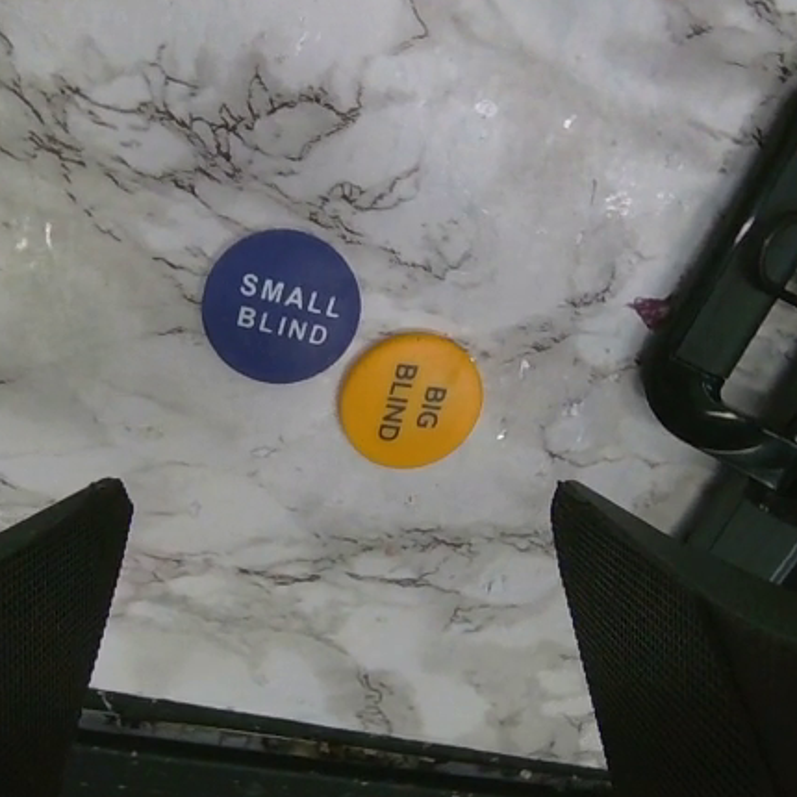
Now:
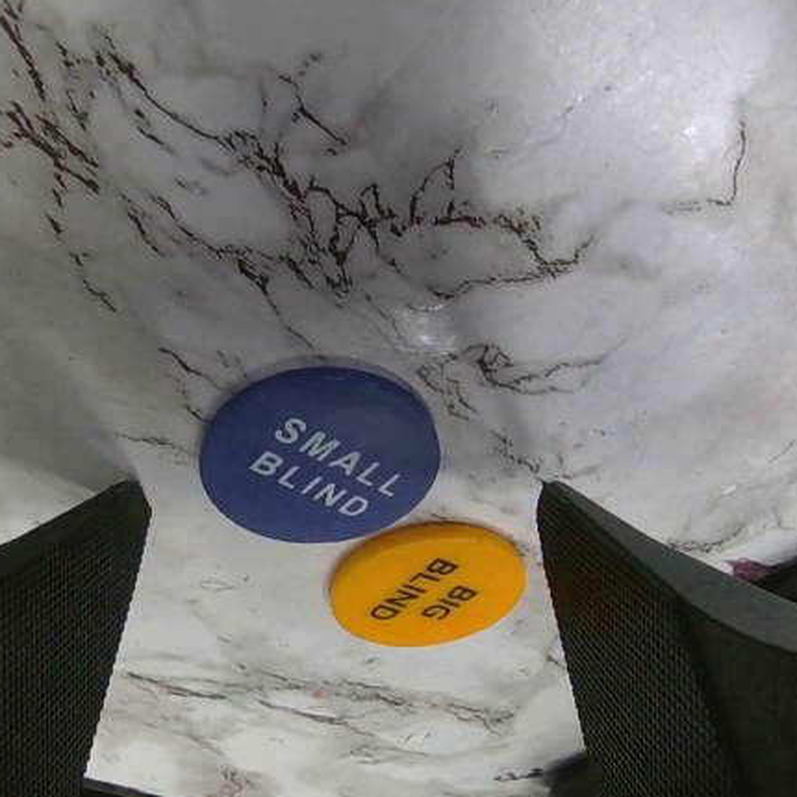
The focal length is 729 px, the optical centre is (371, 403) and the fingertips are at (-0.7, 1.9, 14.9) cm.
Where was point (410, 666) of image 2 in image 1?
[445, 495]
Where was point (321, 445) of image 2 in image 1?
[273, 289]
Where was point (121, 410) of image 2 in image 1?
[148, 313]
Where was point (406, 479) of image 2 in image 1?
[340, 299]
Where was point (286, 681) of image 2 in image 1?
[357, 543]
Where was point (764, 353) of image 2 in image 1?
[521, 121]
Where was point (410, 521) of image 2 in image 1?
[367, 344]
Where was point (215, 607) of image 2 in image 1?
[271, 474]
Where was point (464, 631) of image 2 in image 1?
[459, 435]
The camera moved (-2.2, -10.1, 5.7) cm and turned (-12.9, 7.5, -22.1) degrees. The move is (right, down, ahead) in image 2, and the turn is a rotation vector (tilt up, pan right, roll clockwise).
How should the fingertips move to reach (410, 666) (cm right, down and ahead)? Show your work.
Match in image 1: (445, 495)
Lens distortion: small
Corrected for the turn = (445, 495) rotated by (12.9, -7.5, 22.1) degrees = (343, 337)
Disparity in y = 337 − 666 = -329 px
Pixels from centre = 337 − 403 = -66 px
Depth = (focal length × move down − pixels from centre × move ahead) / disparity = (729 × (-10.1) − (-66) × 5.7) / (-329) = (-7362.9 − (-376.2)) / (-329) = -6986.7 / (-329) = 21.2 cm
Right of the camera = (x − centre x) × depth / focal length = (410 − 371) × 21.2 / 729 = 1.1 cm
Down from the camera = (y − centre y) × depth / focal length = (666 − 403) × 21.2 / 729 = 7.6 cm
From the fingertips = (right, down, depth) − fingertips = (1.1, 7.6, 21.2) − (-0.7, 1.9, 14.9) = (1.8, 5.7, 6.3) cm
Between the fingers? no
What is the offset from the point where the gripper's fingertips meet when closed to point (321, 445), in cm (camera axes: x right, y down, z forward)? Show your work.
Match in image 1: (273, 289)
Lens distortion: small
Corrected for the turn = (273, 289) rotated by (12.9, -7.5, 22.1) degrees = (254, 59)
Disparity in y = 59 − 445 = -386 px
Pixels from centre = 59 − 403 = -344 px
Depth = (focal length × move down − pixels from centre × move ahead) / disparity = (729 × (-10.1) − (-344) × 5.7) / (-386) = (-7362.9 − (-1960.8)) / (-386) = -5402.1 / (-386) = 14.0 cm
Right of the camera = (x − centre x) × depth / focal length = (321 − 371) × 14.0 / 729 = -1.0 cm
Down from the camera = (y − centre y) × depth / focal length = (445 − 403) × 14.0 / 729 = 0.8 cm
From the fingertips = (right, down, depth) − fingertips = (-1.0, 0.8, 14.0) − (-0.7, 1.9, 14.9) = (-0.3, -1.1, -0.9) cm
Between the fingers? maybe
